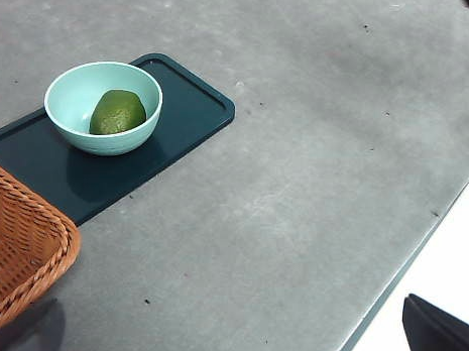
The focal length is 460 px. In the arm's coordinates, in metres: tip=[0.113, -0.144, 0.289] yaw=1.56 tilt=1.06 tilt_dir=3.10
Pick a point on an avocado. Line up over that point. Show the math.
Avocado: at (118, 110)
Where the gripper would land: below the picture
Offset right in the picture ≈ -0.119 m
Offset up in the picture ≈ 0.348 m
Picture right, in the arm's axes = (cos(yaw), sin(yaw)) = (cos(1.56), sin(1.56)) = (0.011, 1.000)
Picture up, in the arm's axes = (-sin(yaw), cos(yaw)) = (-1.000, 0.011)
Move = offset right × picture right + offset up × picture up = -0.119 × (0.011, 1.000) + 0.348 × (-1.000, 0.011) = (-0.349, -0.115) m
New position = tip + move = (0.113, -0.144) + (-0.349, -0.115) = (-0.236, -0.259) m
Distance to move = √((-0.349)² + (-0.115)²) = 0.367 m
Lined up to begin with (within 0.02 m)? 0.367 ≥ 0.02, so no
